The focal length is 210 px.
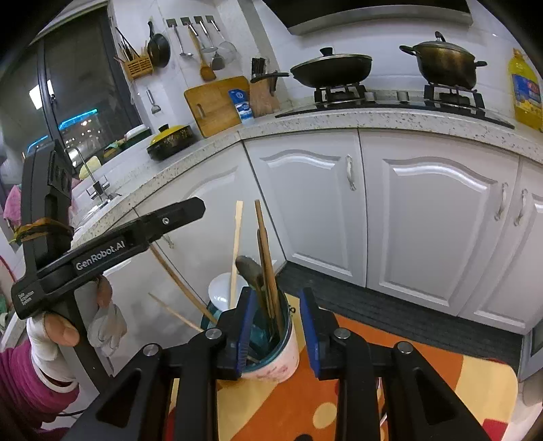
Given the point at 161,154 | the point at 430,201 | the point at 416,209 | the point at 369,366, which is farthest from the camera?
the point at 161,154

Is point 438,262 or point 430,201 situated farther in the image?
point 438,262

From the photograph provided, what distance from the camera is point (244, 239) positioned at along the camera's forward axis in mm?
869

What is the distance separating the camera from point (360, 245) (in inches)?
27.87

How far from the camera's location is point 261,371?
0.19 m

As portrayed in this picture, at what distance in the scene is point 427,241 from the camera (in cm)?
50.1

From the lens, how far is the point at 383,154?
44.3cm

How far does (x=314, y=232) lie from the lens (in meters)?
0.83

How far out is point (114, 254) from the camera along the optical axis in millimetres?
89

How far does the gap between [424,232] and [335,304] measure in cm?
51.7

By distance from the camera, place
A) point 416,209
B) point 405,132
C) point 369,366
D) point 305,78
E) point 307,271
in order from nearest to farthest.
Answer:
point 369,366
point 405,132
point 416,209
point 305,78
point 307,271

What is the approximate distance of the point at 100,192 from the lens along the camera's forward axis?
2.223 feet

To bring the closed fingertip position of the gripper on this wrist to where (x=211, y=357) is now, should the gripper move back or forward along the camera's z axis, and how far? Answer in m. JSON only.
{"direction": "back", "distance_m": 0.057}

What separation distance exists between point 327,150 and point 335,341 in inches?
22.40

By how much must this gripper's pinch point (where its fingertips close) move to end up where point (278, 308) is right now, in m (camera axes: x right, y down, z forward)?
(0.004, 0.044, 0.112)

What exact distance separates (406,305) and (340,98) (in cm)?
86.7

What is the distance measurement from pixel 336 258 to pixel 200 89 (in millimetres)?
1011

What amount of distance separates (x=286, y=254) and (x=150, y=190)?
742 mm

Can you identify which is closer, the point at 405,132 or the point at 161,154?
the point at 405,132

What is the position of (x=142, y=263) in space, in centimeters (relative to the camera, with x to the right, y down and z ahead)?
(-40.9, 7.1, 55.9)

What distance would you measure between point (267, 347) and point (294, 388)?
0.274 feet

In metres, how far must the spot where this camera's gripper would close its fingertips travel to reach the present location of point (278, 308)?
0.12

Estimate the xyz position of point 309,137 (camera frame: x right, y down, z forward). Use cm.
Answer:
(10.5, -30.2, 55.0)

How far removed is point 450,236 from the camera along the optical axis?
43.1cm

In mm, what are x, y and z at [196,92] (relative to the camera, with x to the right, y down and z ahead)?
(-364, -704, 759)

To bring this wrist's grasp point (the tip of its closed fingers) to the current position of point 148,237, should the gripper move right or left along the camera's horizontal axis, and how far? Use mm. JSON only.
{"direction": "left", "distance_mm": 78}
